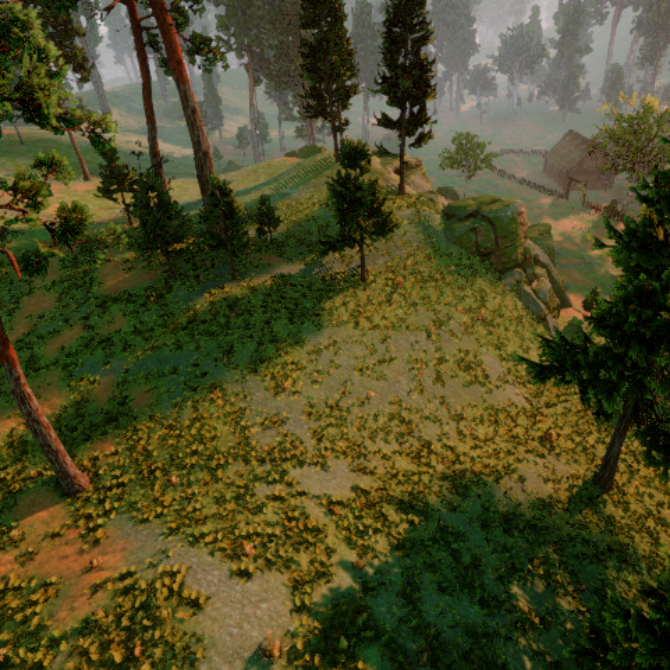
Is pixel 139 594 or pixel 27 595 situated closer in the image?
pixel 139 594

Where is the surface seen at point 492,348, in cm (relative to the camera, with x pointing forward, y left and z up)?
(2925, -1057, -89)

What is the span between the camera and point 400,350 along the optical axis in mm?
25478

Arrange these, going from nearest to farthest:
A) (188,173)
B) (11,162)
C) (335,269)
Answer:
(335,269), (11,162), (188,173)

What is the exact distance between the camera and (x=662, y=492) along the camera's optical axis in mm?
20949

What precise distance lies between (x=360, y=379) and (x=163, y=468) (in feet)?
32.5

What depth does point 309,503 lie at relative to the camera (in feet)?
54.2

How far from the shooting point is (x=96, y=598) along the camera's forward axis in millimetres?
12589

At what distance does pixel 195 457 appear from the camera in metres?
18.9

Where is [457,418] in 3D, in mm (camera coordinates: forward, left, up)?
(23897, -6656, -4462)

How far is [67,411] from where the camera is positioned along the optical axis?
21302mm

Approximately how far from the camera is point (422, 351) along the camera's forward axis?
2602 centimetres

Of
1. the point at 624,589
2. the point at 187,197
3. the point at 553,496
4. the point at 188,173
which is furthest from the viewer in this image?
the point at 188,173

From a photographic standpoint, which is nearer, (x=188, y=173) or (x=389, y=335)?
(x=389, y=335)

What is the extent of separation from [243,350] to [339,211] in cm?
1029

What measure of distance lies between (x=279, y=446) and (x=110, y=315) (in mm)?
12710

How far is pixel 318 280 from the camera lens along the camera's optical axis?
92.3ft

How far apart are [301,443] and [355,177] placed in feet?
48.2

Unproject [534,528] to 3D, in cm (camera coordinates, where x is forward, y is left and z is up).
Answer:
(1760, -793, -764)

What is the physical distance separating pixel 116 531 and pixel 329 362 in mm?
11604

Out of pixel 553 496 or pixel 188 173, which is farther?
pixel 188 173

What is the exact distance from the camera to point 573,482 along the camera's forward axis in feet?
68.6

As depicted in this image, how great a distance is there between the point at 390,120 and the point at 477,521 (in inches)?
1086
